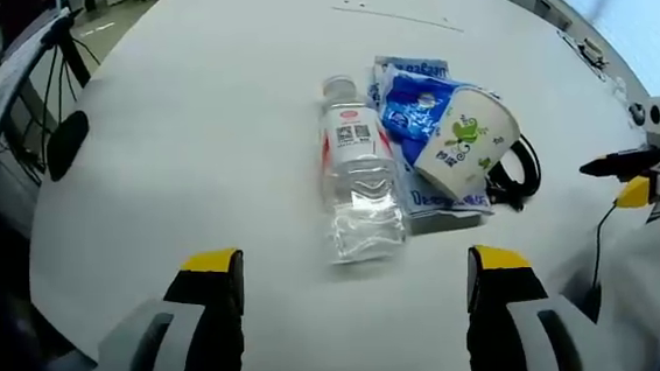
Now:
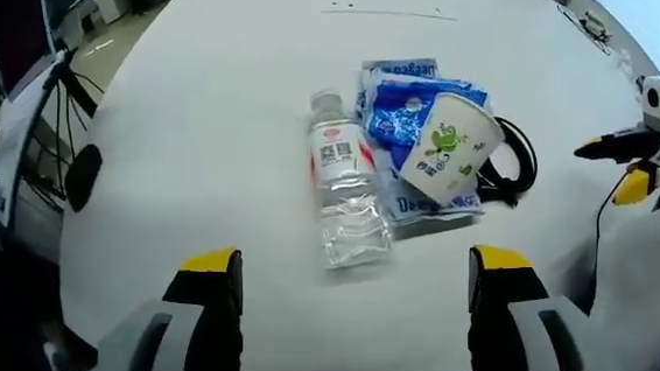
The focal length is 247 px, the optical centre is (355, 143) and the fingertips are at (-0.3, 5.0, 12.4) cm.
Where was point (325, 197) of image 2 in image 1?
[337, 184]
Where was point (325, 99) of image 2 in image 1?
[339, 84]
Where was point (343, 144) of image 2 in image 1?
[361, 126]
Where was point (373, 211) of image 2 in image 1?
[389, 200]
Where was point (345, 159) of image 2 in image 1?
[364, 141]
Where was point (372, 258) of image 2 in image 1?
[381, 253]
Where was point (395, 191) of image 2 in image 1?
[409, 184]
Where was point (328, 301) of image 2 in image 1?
[331, 299]
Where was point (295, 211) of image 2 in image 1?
[300, 201]
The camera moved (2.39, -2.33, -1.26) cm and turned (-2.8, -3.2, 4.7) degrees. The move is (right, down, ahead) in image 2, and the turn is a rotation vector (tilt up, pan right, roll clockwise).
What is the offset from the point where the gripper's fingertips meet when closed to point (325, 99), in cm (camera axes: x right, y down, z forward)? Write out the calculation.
Same point in image 1: (339, 84)
Lens distortion: small
Without the rotation = (339, 84) rotated by (2.8, 3.2, -4.7) degrees = (347, 72)
Parallax in y = 72 - 99 = -27 px
Pixels from centre = 72 - 143 = -71 px
Depth = (focal length × move down - pixels from centre × move ahead) / parallax = (247 × (-2.33) - (-71) × (-1.26)) / (-27) = (-575.51 - 89.46) / (-27) = -664.97 / (-27) = 24.6 cm
Right of the camera = (x - centre x) × depth / focal length = (325 - 355) × 24.6 / 247 = -3.0 cm
Down from the camera = (y - centre y) × depth / focal length = (99 - 143) × 24.6 / 247 = -4.4 cm
From the fingertips = (right, down, depth) - fingertips = (-3.0, -4.4, 24.6) - (-0.3, 5.0, 12.4) = (-2.7, -9.4, 12.2) cm
Is that point where the fingertips would close? no
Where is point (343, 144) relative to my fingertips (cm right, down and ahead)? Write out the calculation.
Same point in image 1: (361, 126)
Lens distortion: small
Without the rotation = (361, 126) rotated by (2.8, 3.2, -4.7) degrees = (373, 113)
Parallax in y = 113 - 144 = -31 px
Pixels from centre = 113 - 143 = -30 px
Depth = (focal length × move down - pixels from centre × move ahead) / parallax = (247 × (-2.33) - (-30) × (-1.26)) / (-31) = (-575.51 - 37.8) / (-31) = -613.31 / (-31) = 19.8 cm
Right of the camera = (x - centre x) × depth / focal length = (343 - 355) × 19.8 / 247 = -1.0 cm
Down from the camera = (y - centre y) × depth / focal length = (144 - 143) × 19.8 / 247 = 0.1 cm
From the fingertips = (right, down, depth) - fingertips = (-1.0, 0.1, 19.8) - (-0.3, 5.0, 12.4) = (-0.7, -4.9, 7.4) cm
Is that point where the fingertips would close? no
